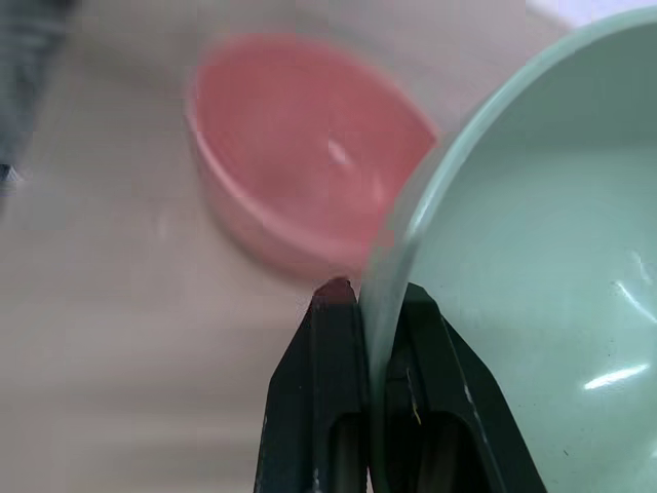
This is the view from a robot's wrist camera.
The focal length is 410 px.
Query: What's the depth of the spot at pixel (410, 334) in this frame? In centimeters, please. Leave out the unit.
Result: 6.8
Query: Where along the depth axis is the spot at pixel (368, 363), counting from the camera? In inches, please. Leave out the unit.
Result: 2.7
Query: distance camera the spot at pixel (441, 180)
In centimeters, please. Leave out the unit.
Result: 6.3
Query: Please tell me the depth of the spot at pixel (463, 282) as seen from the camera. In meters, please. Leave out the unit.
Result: 0.111
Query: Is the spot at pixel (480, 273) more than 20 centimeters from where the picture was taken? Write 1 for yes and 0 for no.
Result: 0
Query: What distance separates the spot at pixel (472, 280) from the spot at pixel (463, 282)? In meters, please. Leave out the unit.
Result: 0.003
